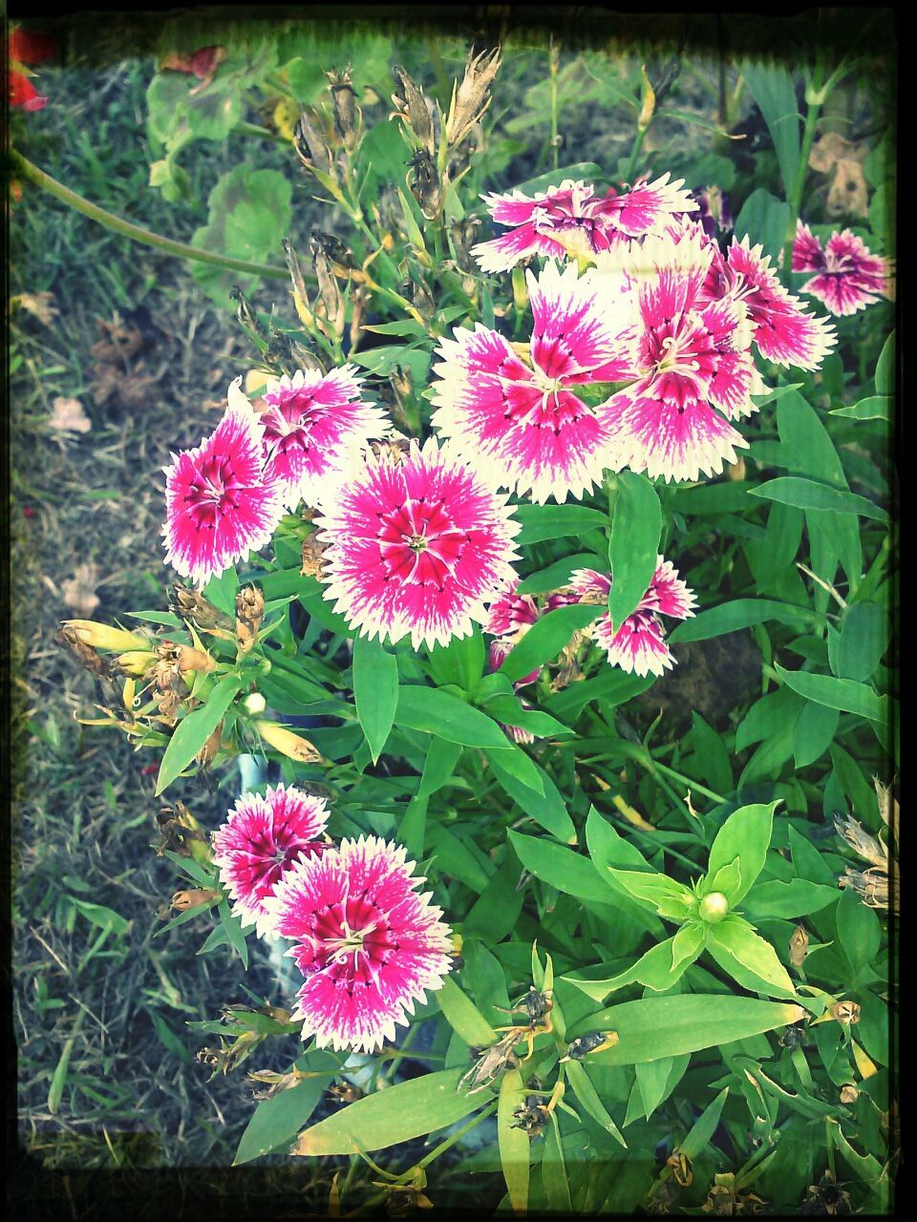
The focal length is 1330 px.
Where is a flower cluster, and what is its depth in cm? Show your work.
Pixel: (619, 344)
Endpoints: (436, 424), (777, 278)
Size in pixels = √((777 − 436)² + (424 − 278)²) = 371 px
Actual size ≈ 6.8 cm
Depth = focal length × actual size / size in pixels = 1330 × 6.8 / 371 = 24.4 cm
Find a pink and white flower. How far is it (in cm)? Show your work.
Pixel: (679, 363)
Endpoints: (676, 236), (681, 478)
Size in pixels = √((681 − 676)² + (478 − 236)²) = 242 px
Actual size ≈ 4.4 cm
Depth = focal length × actual size / size in pixels = 1330 × 4.4 / 242 = 24.2 cm
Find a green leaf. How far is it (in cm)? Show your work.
Pixel: (682, 1025)
Endpoints: (572, 1038), (802, 1008)
Size in pixels = √((802 − 572)² + (1038 − 1008)²) = 232 px
Actual size ≈ 4.2 cm
Depth = focal length × actual size / size in pixels = 1330 × 4.2 / 232 = 24.1 cm
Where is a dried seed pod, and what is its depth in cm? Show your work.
Pixel: (413, 109)
Endpoints: (395, 64), (431, 156)
Size in pixels = √((431 − 395)² + (156 − 64)²) = 99 px
Actual size ≈ 1.8 cm
Depth = focal length × actual size / size in pixels = 1330 × 1.8 / 99 = 24.2 cm
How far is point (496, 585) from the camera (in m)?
0.244
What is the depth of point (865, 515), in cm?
25.1
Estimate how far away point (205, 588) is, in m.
0.246
